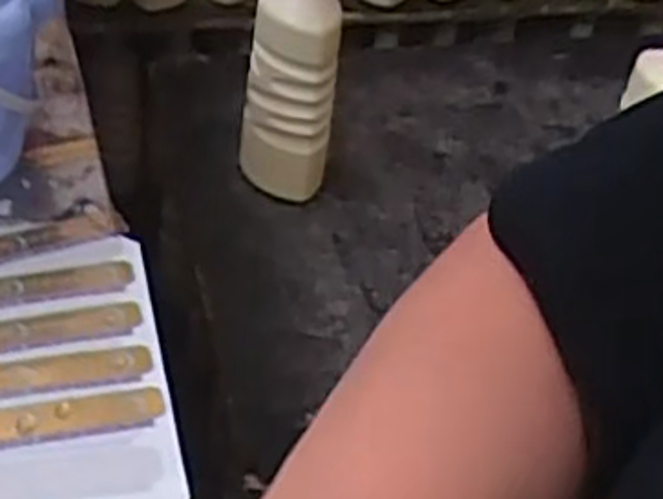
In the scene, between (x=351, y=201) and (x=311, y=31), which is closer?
(x=311, y=31)

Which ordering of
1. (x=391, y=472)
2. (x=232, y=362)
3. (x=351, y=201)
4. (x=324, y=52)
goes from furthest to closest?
(x=351, y=201) → (x=324, y=52) → (x=232, y=362) → (x=391, y=472)

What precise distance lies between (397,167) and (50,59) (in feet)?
1.70

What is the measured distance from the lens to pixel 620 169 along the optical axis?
1.186ft

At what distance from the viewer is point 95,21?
1.37m

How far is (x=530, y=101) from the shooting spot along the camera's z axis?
4.278 feet

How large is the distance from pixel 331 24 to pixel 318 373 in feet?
0.95

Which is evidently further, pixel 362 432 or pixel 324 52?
pixel 324 52

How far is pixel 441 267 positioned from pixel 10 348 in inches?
9.11

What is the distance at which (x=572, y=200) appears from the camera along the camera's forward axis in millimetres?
368

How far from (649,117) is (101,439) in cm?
26.0

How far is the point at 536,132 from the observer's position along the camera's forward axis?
125.6cm

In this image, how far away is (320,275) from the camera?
0.99 m

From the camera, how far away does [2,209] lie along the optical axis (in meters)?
0.59

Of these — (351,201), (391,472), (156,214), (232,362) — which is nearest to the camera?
(391,472)

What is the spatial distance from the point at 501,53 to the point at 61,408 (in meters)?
1.04

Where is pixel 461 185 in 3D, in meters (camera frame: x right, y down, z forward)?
(0.128, -0.063, 1.157)

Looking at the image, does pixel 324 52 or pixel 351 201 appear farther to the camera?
pixel 351 201

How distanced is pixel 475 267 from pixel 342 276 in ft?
2.07

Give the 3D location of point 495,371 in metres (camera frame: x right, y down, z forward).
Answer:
(0.046, 0.035, 0.323)

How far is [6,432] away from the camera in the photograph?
0.47 meters

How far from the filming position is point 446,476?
0.31m

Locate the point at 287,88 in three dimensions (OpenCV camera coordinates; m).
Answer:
(-0.039, -0.139, 0.990)
